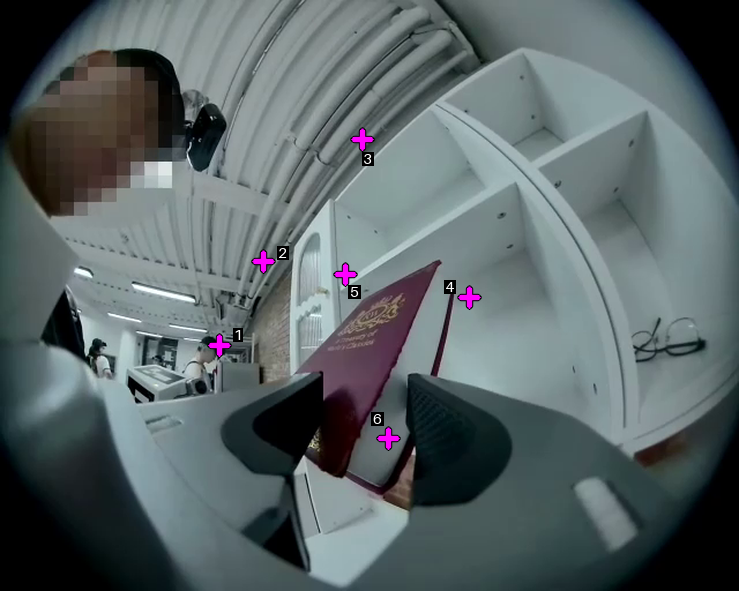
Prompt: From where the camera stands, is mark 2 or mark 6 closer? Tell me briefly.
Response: Mark 6 is closest.

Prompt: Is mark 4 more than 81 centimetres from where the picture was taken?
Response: no

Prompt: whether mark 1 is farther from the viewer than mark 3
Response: yes

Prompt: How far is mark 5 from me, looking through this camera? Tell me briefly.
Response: I'd say 44.0 centimetres.

